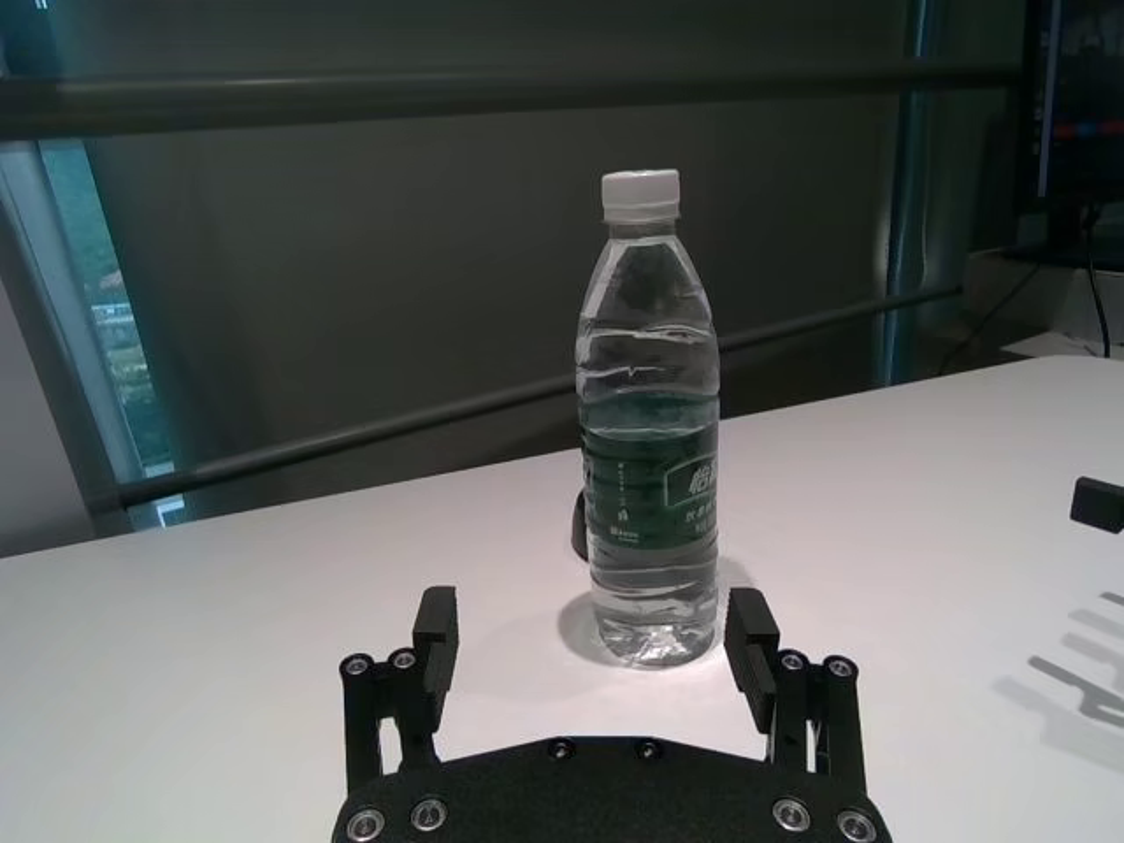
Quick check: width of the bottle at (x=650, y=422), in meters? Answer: 0.061 meters
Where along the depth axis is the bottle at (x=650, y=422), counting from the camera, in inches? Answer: 11.2 inches
